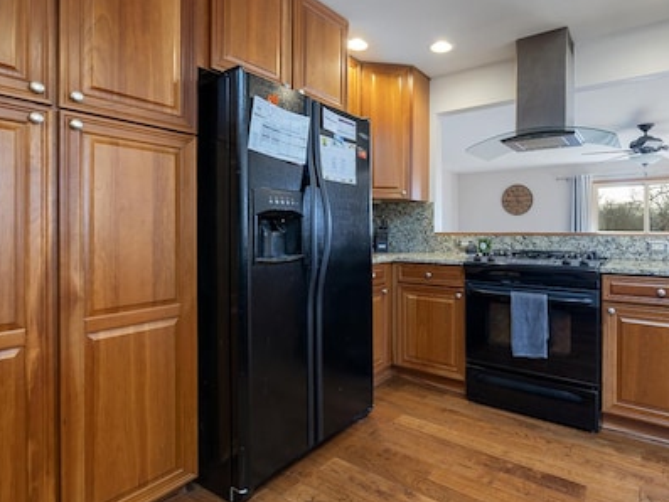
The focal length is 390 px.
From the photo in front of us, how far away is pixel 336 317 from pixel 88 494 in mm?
1025

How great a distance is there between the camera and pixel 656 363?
68.7 inches

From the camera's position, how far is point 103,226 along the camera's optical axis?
4.57 feet

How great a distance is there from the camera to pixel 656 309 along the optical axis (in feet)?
5.69

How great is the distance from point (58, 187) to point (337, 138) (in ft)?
3.48

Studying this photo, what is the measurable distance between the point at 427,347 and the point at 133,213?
74.2 inches

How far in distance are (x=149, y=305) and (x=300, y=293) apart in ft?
1.82

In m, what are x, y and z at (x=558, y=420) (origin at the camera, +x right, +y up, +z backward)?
(1.21, -0.90, -2.01)

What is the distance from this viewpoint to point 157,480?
1596 mm

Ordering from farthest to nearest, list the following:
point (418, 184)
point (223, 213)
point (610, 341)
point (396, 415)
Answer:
1. point (418, 184)
2. point (396, 415)
3. point (610, 341)
4. point (223, 213)

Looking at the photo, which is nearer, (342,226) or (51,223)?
(51,223)

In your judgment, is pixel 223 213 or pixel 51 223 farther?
pixel 223 213

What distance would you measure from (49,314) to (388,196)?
2.03 meters

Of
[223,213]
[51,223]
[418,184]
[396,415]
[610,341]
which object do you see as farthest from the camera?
[418,184]

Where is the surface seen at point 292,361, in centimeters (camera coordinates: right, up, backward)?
(-15, -45, -174)

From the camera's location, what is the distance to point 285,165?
1647mm

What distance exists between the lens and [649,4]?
1.78 meters

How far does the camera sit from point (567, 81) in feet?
6.91

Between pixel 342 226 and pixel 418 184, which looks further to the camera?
pixel 418 184

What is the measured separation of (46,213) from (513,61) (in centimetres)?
276

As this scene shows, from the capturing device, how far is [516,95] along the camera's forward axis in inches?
97.0

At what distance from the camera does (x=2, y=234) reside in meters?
1.22

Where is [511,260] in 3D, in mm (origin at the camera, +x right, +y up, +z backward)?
(1198, -56, -2484)
